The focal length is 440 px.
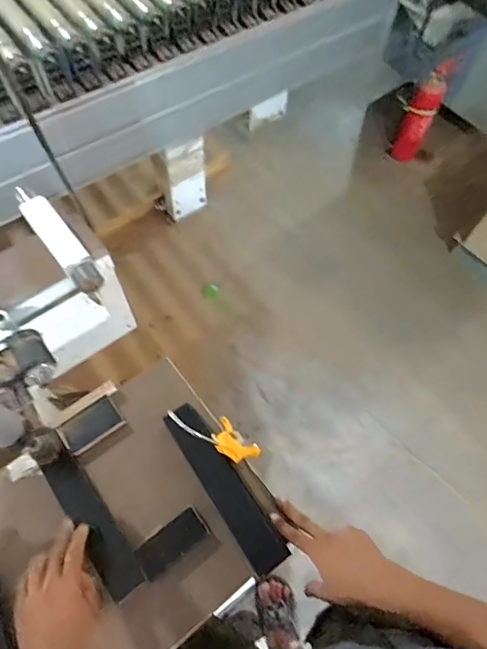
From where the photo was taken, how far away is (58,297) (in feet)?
3.18

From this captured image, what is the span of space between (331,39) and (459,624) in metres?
1.68

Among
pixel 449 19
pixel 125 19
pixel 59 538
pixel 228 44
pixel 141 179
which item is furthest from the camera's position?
pixel 141 179

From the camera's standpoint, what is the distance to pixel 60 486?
71.4cm

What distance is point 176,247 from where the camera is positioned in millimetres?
2050

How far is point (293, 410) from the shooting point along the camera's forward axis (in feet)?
5.58

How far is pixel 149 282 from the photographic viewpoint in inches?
74.75

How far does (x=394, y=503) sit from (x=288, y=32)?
169.1 cm

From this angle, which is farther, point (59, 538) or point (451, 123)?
point (451, 123)

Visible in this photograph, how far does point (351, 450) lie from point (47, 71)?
1569 millimetres

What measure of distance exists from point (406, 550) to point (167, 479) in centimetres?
124.4

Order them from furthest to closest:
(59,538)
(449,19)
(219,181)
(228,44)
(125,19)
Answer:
1. (219,181)
2. (449,19)
3. (228,44)
4. (125,19)
5. (59,538)

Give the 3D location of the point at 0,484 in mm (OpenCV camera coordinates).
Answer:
(-400, 263, 721)

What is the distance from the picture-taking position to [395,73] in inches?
79.03

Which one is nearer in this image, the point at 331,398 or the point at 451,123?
the point at 331,398

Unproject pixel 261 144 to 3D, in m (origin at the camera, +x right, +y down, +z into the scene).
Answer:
(0.088, -0.879, 2.139)

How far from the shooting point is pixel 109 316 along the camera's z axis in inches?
46.30

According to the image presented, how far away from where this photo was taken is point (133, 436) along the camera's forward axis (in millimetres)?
762

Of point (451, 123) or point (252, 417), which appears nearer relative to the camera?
point (252, 417)

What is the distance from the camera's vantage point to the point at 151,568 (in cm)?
65.7

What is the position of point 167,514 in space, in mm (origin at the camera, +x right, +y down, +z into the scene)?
(-126, 317, 732)

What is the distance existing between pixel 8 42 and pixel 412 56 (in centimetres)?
160.2

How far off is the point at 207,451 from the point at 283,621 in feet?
3.09
